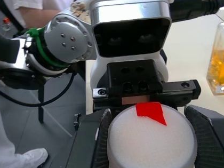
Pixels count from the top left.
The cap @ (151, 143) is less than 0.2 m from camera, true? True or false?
true
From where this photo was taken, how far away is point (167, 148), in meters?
Its depth is about 0.079 m.
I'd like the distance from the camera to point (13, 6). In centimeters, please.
89.0 cm, roughly.
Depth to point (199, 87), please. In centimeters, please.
Approximately 13.6 cm.
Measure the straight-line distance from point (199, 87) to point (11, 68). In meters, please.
They're about 0.251 m apart.
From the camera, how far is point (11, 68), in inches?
Point (11, 68) sits about 11.5 in away.
